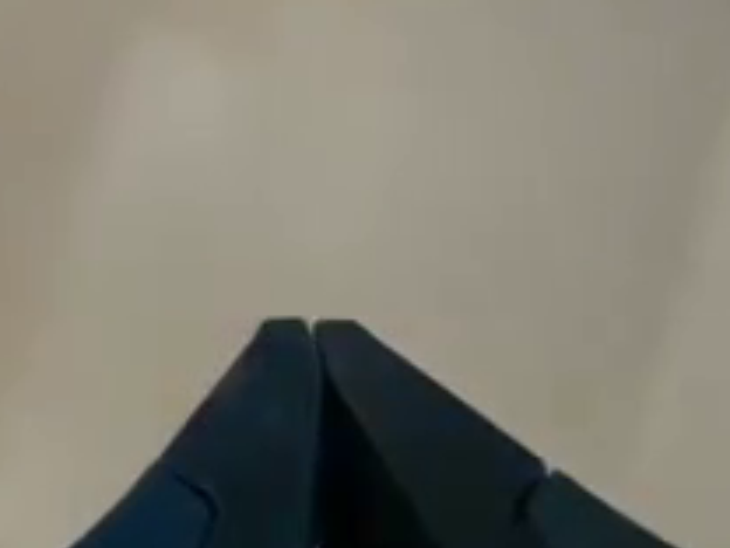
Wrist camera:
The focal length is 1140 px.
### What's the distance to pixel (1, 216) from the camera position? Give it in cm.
25.3 cm.

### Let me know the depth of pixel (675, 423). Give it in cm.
About 28.2 cm from the camera.

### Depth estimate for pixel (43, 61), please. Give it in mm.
Close to 254 mm.

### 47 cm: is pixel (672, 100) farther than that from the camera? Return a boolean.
false

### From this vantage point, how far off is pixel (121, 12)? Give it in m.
0.257 m or so.

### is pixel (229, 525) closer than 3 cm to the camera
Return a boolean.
false

